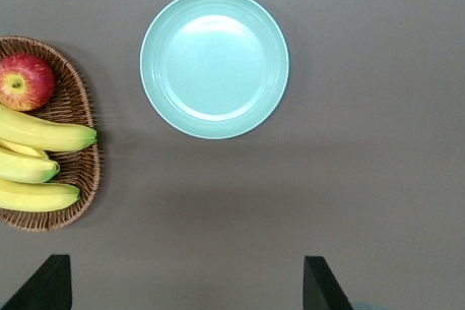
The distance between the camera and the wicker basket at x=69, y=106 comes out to 56.1 centimeters.
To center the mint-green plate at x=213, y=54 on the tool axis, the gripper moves 1.0 centimeters right and 11.2 centimeters up.
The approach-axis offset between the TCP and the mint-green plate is 38.6 centimeters.
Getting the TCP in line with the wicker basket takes 19.6 centimeters left and 4.0 centimeters up.
